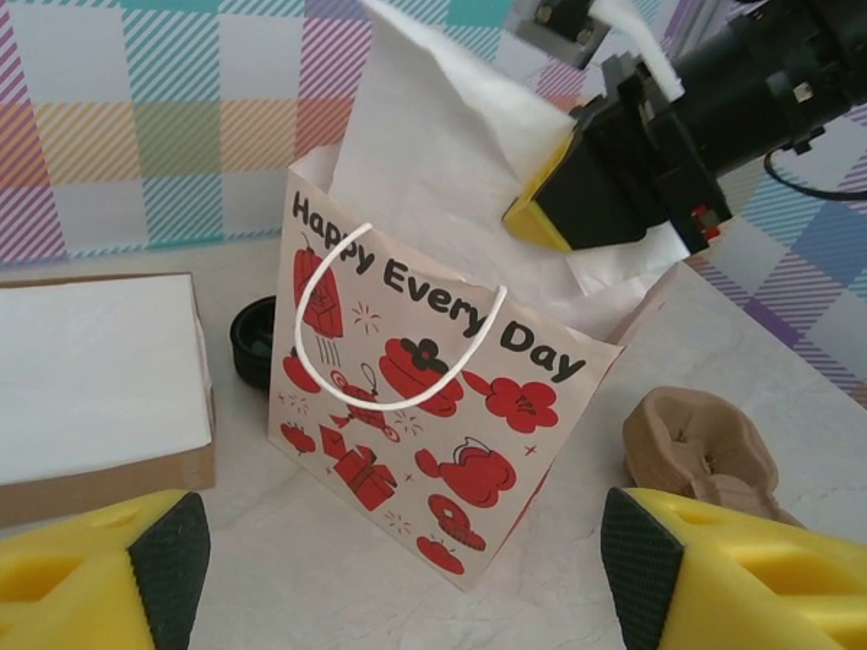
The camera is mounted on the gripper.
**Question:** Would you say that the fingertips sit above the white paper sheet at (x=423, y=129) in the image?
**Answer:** no

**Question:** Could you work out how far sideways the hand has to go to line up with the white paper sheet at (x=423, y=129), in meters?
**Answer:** right: 0.01 m

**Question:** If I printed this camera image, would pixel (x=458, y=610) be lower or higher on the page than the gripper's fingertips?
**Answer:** lower

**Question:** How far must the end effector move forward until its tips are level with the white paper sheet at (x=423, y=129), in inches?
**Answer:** 9 in

